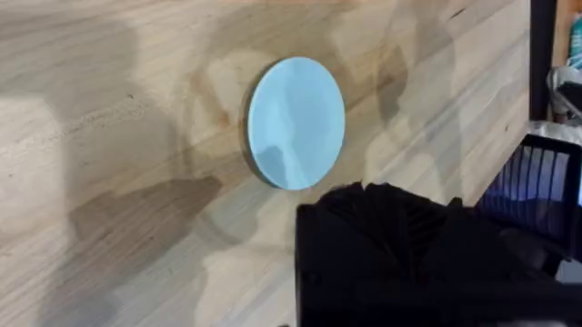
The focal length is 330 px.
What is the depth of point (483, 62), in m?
0.561
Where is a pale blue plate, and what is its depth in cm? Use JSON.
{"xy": [296, 112], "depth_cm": 29.1}
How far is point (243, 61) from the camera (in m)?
0.254
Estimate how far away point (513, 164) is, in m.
1.271
